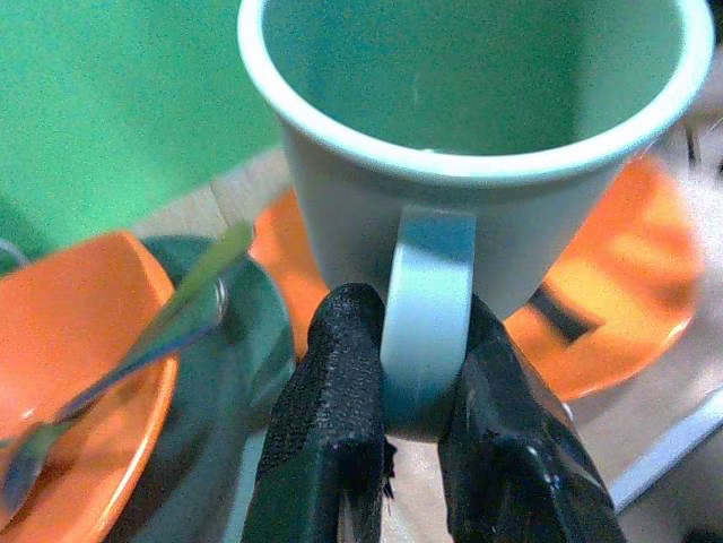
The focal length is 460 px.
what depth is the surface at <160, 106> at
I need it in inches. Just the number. 12.5
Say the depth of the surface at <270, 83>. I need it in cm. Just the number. 7.4
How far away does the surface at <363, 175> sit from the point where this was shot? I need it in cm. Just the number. 7.0
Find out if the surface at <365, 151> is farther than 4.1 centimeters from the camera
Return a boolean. True
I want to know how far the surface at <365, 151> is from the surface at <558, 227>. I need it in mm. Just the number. 40
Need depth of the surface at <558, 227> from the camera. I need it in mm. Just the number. 82
